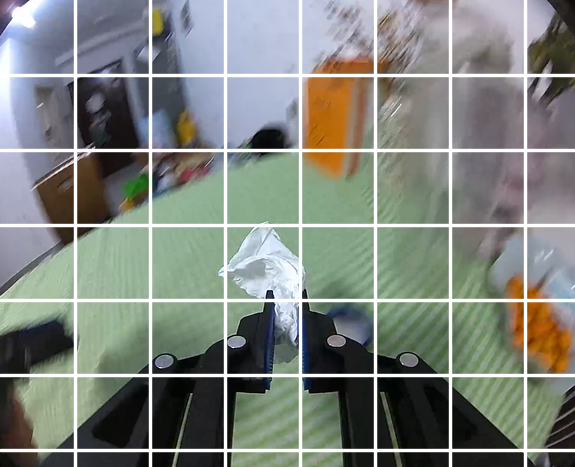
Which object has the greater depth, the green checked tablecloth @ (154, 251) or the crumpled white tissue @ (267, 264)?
the green checked tablecloth
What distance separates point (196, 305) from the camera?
0.247 m
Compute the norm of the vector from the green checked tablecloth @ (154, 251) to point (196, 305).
0.148 m
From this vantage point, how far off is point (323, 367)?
0.070 m
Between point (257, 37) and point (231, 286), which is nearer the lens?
point (231, 286)
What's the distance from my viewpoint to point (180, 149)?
2.167 m
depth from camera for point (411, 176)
0.326 m
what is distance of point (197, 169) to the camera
1.654 m
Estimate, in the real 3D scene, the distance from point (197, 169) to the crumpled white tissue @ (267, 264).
1.748 m
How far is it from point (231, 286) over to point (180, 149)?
2.375 m
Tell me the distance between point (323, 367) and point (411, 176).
0.342 m
